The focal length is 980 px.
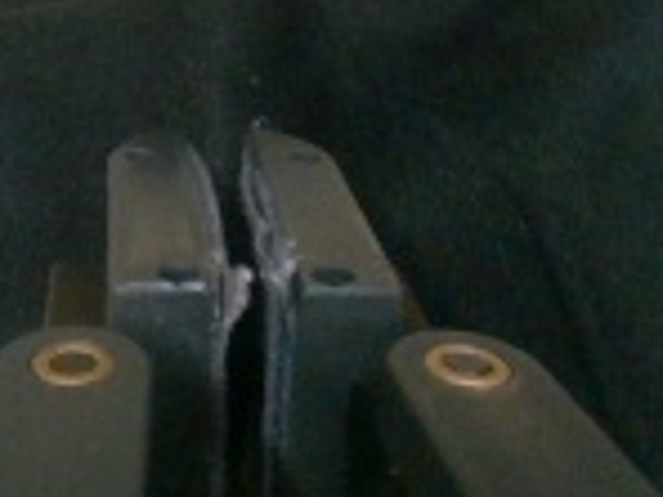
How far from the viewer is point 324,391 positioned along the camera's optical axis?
0.084 meters

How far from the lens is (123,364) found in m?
0.073

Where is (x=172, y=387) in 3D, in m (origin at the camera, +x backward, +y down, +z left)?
(-0.083, 0.012, 0.014)

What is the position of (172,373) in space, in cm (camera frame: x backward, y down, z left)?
(-8.2, 1.1, 1.3)

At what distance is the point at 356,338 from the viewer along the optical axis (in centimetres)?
8.3

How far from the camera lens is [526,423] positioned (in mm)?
73

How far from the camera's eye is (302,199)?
0.096 m

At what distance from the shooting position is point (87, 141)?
138mm

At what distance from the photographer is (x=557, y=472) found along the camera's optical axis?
68 mm

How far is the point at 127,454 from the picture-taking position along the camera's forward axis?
6.3 centimetres

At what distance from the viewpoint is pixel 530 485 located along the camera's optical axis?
6.6cm
